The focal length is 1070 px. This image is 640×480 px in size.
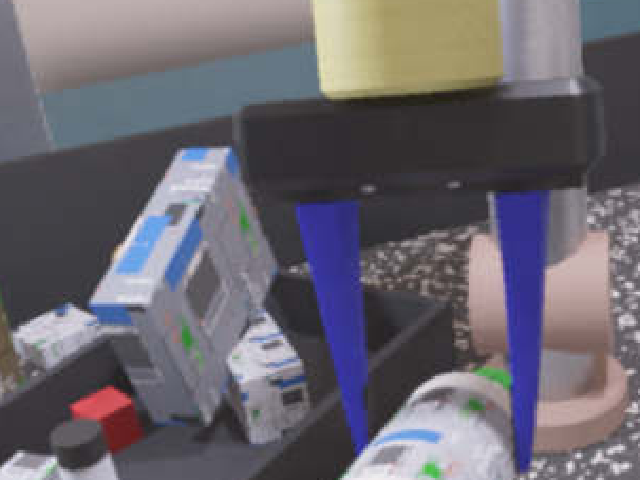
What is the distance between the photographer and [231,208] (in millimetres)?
1030

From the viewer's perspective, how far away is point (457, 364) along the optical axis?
1.083m

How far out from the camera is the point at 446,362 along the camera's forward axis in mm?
1065

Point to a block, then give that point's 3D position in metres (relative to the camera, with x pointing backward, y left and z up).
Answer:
[113, 417], at (-1.022, 0.192, -0.166)

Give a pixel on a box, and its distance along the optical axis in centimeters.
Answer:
[186, 286], 94.9 centimeters

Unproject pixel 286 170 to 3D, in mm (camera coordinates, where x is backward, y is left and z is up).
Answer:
(-419, 13, 27)

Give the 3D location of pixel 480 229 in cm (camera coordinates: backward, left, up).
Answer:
(-137.7, -20.8, 1.4)

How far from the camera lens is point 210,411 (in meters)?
0.988

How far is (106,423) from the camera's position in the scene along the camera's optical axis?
3.345 feet

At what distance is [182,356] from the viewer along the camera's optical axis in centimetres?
94.2

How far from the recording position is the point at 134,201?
1454 millimetres

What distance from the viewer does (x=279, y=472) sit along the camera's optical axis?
86.9 centimetres
